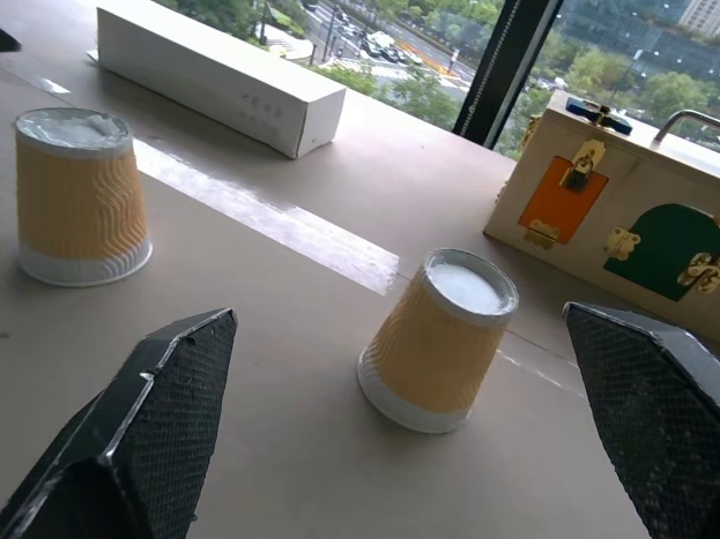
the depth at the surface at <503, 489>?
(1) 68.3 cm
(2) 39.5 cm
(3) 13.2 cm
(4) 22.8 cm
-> (4)
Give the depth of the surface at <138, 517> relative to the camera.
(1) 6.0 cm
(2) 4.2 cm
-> (1)
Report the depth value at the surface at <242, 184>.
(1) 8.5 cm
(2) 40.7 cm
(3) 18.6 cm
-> (2)
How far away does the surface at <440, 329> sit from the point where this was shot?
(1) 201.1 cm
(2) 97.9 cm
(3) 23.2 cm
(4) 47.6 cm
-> (3)
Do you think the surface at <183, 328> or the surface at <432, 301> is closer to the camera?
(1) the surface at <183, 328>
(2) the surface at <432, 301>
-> (1)
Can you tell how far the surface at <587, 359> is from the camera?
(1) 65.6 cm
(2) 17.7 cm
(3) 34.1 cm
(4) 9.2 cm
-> (4)
